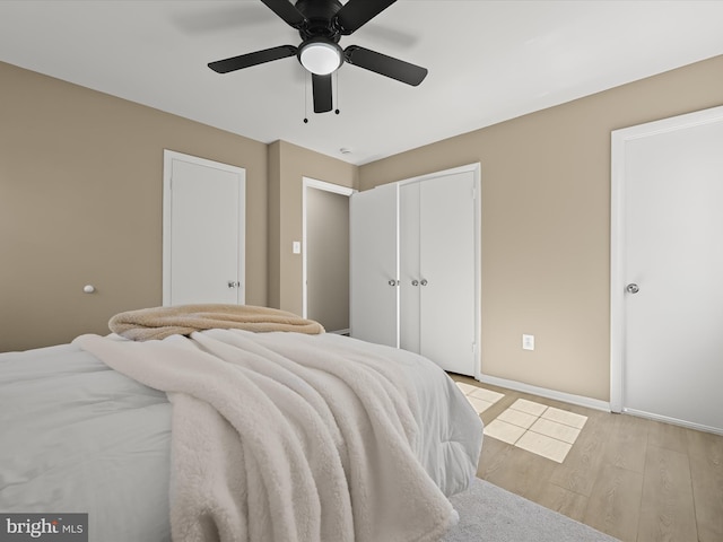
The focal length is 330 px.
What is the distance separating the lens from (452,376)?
341 cm

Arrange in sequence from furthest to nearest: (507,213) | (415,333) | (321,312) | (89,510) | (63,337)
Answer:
(321,312)
(415,333)
(507,213)
(63,337)
(89,510)

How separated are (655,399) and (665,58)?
7.62 ft

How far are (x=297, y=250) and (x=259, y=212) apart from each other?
0.58 metres

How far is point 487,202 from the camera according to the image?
3.21m

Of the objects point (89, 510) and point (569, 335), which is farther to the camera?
point (569, 335)

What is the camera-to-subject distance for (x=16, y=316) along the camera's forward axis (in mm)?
2273

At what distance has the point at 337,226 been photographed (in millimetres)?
5199

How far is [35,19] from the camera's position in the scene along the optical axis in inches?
74.2

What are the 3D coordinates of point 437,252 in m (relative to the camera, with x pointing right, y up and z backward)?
(0.81, 0.20, -3.53)

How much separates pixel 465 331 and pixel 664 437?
158cm

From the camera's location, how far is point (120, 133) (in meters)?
2.72

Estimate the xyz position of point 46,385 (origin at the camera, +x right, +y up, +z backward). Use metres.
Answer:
(-0.86, -0.31, -0.91)

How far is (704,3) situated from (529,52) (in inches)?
32.7

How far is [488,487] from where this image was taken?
1.66 meters

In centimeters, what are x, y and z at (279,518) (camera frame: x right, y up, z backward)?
(-16, -49, -66)

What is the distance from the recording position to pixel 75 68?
2.32m

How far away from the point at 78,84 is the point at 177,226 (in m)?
1.22

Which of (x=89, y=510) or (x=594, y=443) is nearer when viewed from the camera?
(x=89, y=510)

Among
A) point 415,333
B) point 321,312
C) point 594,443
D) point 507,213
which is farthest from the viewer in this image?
point 321,312

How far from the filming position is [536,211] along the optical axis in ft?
9.58

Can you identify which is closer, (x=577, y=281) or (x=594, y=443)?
(x=594, y=443)

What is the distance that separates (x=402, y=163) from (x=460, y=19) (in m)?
2.07
